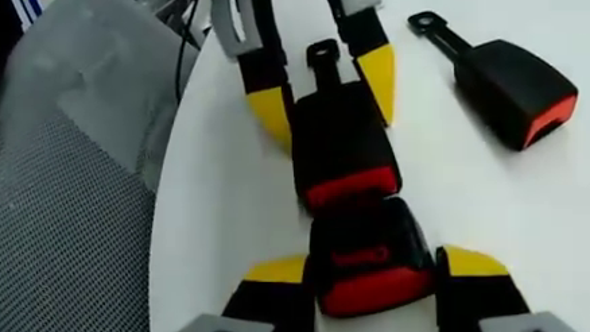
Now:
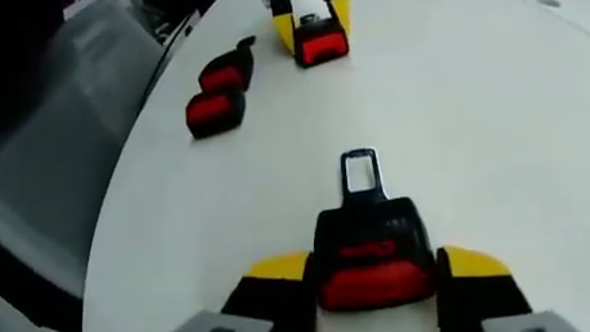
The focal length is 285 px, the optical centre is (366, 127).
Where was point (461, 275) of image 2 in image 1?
on the gripper
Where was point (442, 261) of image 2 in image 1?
on the gripper
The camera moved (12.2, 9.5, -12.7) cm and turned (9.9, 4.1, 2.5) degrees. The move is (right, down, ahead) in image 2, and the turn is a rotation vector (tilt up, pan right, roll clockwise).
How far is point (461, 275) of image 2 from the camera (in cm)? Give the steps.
In image 1: it moves with the camera, so can't triangulate
Estimated depth ≈ 8.1 cm
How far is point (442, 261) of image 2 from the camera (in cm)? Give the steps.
In image 1: it moves with the camera, so can't triangulate
Estimated depth ≈ 9.6 cm
